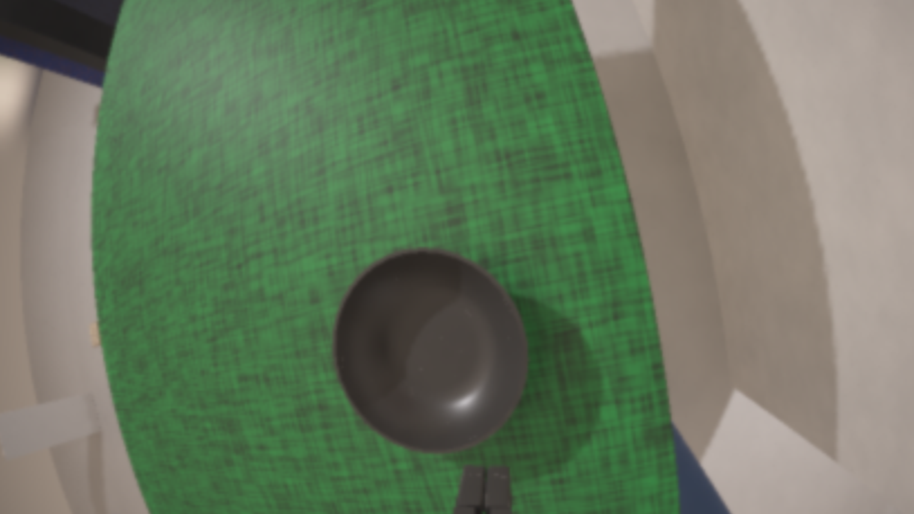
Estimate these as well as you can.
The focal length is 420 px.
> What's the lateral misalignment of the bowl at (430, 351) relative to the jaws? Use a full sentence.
The left/right gap between the gripper fingers and the bowl at (430, 351) measures 5.3 cm left.
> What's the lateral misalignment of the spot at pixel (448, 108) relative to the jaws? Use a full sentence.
The left/right gap between the gripper fingers and the spot at pixel (448, 108) measures 4.3 cm left.
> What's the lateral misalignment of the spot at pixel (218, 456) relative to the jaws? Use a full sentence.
The left/right gap between the gripper fingers and the spot at pixel (218, 456) measures 31.4 cm left.
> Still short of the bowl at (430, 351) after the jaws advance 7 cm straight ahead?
yes
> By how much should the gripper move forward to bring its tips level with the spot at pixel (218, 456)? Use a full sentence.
The remaining forward travel before the fingers are even with the spot at pixel (218, 456) is 15.1 cm.
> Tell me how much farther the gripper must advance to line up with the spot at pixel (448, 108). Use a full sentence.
The gripper's remaining advance to be level with the spot at pixel (448, 108) is 20.7 cm.
